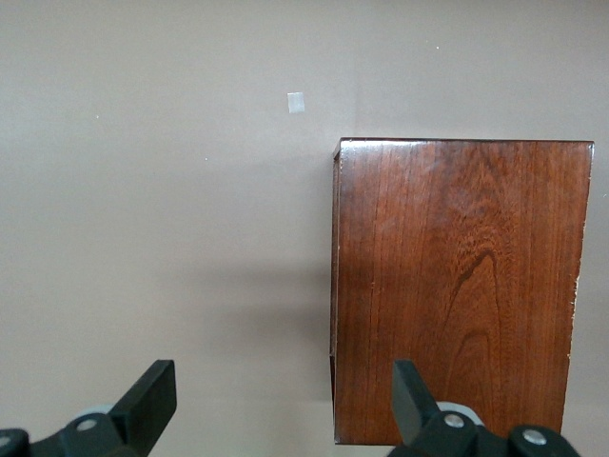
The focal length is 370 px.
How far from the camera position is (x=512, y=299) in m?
0.392

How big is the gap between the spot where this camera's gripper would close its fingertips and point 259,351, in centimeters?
48.6

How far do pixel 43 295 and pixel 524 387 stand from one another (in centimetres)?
72.4

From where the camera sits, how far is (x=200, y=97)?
0.571 metres

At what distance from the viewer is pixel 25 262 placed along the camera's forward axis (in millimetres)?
611

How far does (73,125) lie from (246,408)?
21.63 inches

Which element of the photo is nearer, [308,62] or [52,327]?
[308,62]

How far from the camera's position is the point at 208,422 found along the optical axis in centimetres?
64.3

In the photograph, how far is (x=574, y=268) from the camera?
38.6cm

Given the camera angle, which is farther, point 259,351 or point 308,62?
point 259,351

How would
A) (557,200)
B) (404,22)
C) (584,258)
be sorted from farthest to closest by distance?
(584,258) > (404,22) > (557,200)

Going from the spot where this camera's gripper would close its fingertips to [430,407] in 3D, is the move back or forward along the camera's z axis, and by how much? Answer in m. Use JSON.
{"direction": "back", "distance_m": 0.051}

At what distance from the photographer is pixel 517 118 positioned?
0.568m

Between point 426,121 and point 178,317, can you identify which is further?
point 178,317

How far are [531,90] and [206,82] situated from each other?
0.502 meters

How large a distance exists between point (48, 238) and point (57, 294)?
96 mm

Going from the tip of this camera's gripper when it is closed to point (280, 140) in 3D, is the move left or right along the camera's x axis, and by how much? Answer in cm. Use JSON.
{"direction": "left", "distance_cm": 3.2}

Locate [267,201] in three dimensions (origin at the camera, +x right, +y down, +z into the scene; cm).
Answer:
(-6.3, -5.0, 59.1)

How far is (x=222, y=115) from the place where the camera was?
0.575 meters

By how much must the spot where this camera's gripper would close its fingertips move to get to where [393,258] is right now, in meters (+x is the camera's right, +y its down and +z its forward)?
(0.101, -0.035, 0.224)

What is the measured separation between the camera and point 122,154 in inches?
23.04

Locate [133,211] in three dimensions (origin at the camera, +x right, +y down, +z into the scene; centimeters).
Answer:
(-28.3, -3.4, 59.7)

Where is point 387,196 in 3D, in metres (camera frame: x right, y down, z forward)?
(0.083, -0.037, 0.380)

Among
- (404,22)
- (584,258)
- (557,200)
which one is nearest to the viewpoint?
(557,200)

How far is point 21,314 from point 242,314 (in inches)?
14.91

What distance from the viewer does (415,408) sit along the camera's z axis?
0.378 feet

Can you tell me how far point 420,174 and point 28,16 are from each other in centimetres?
63.1
